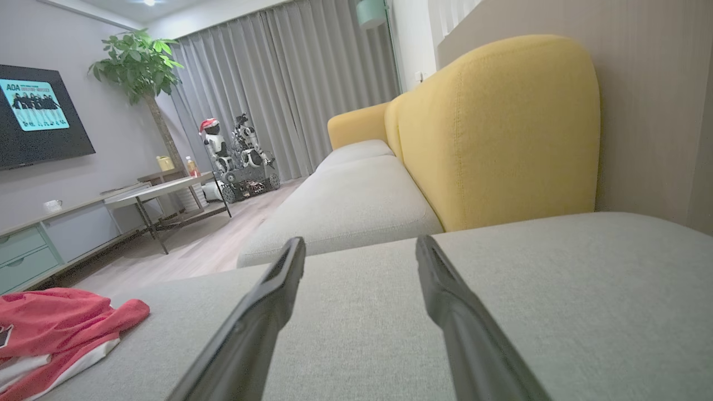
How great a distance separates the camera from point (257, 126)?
3.693 meters

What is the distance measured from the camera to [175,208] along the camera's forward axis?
10.566 ft

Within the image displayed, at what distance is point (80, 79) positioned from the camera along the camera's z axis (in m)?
2.397

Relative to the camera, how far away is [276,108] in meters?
3.616

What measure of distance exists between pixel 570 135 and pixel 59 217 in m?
2.781

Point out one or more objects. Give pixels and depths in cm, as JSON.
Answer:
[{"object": "garment", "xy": [55, 328], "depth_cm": 34.0}, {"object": "low table", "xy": [165, 186], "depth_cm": 199.7}]

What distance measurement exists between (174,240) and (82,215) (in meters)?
0.627

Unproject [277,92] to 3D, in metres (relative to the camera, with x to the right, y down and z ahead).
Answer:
(-1.042, -1.695, 3.556)

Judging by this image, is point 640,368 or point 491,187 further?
point 491,187

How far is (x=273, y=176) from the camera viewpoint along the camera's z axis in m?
3.507

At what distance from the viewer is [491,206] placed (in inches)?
23.06

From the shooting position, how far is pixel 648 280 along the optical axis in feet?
0.889

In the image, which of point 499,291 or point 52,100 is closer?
point 499,291

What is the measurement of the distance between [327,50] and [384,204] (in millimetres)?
3362

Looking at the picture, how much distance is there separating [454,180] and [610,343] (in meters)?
0.426

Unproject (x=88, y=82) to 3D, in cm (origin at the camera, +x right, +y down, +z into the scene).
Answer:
(-255.2, -133.4, 248.1)

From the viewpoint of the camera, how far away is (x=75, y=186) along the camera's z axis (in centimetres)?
222.8

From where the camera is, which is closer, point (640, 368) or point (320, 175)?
point (640, 368)
